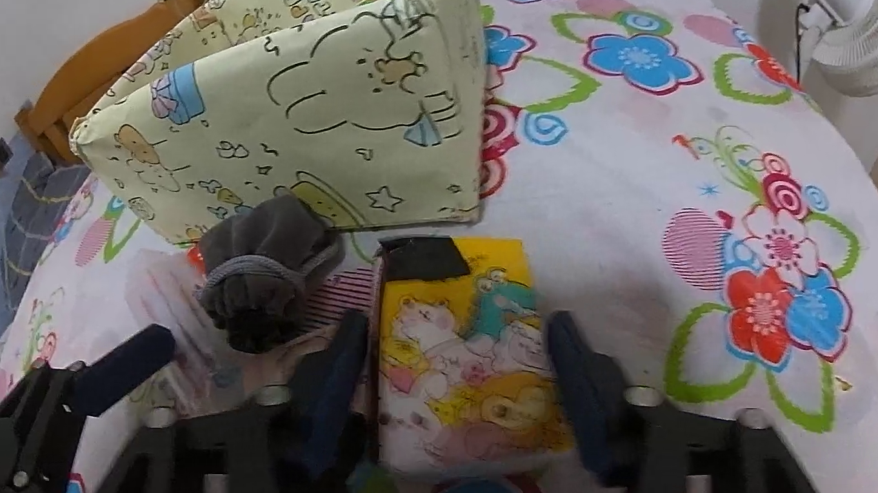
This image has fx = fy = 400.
If the robot picked up the yellow tissue pack, it would carry it to the grey pouch by moving it to the left in the frame.
The answer for where the yellow tissue pack is vertically in the image relative to the grey pouch is down.
